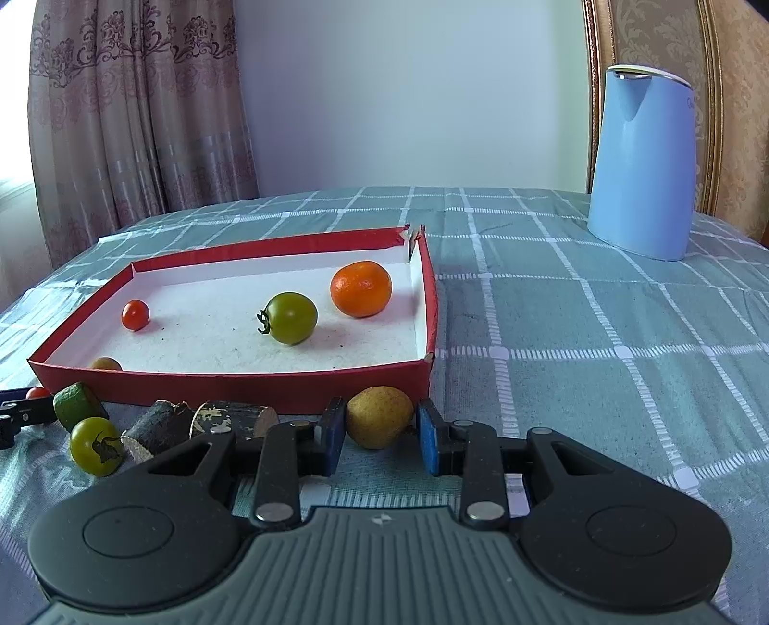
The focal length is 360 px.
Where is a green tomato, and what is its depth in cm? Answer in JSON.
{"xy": [289, 315], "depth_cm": 22.6}
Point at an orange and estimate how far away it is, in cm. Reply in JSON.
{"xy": [361, 287], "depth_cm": 24.8}
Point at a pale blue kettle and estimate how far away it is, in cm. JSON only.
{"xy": [642, 200], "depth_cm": 31.6}
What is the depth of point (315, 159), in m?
1.194
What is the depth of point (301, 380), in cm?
16.7
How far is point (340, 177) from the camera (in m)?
1.199
